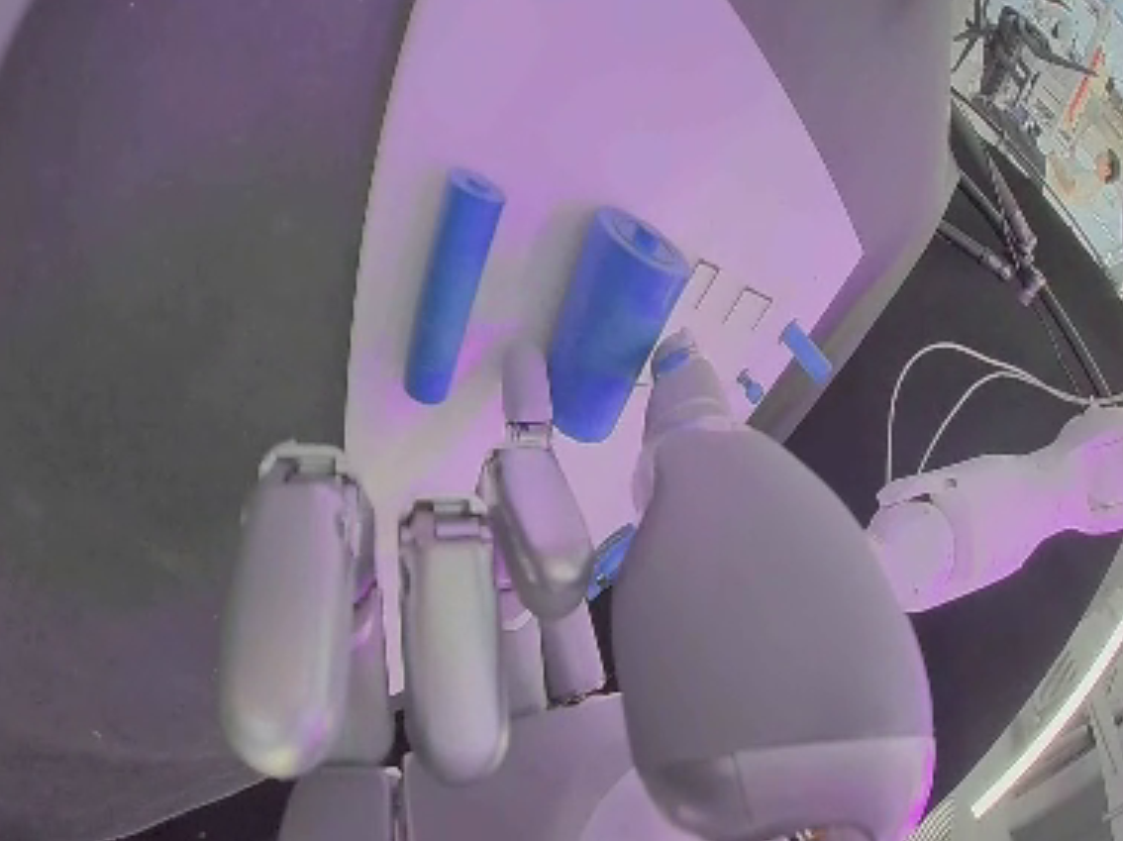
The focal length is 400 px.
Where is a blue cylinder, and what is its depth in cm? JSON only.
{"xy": [625, 286], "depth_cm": 10.9}
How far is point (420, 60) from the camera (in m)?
0.061
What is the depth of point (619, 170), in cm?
11.1
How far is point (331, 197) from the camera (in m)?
0.069
